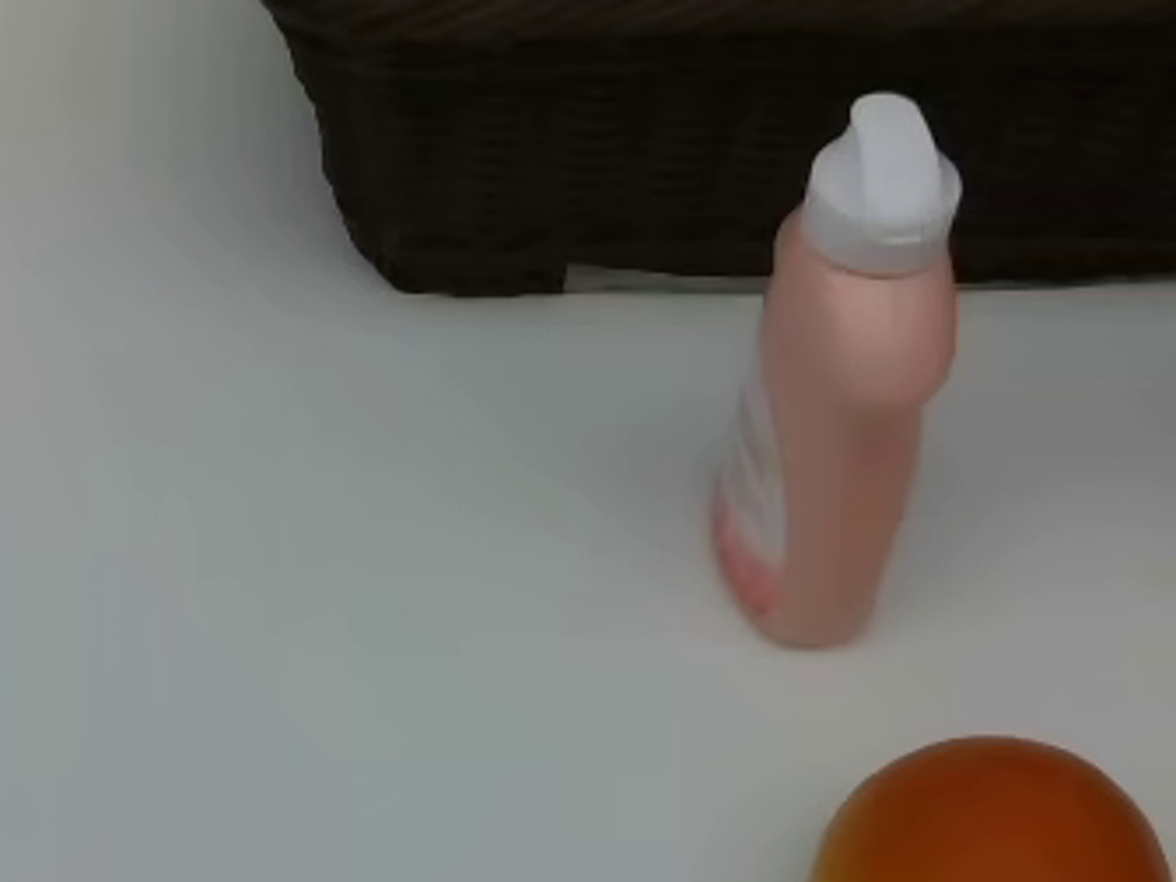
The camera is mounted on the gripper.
- how wide would u say the pink bottle is
Report lengths in mm. Return JSON.
- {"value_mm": 35}
- How far is the pink bottle from where the picture was taken? Report lengths in mm. Return JSON.
- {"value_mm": 408}
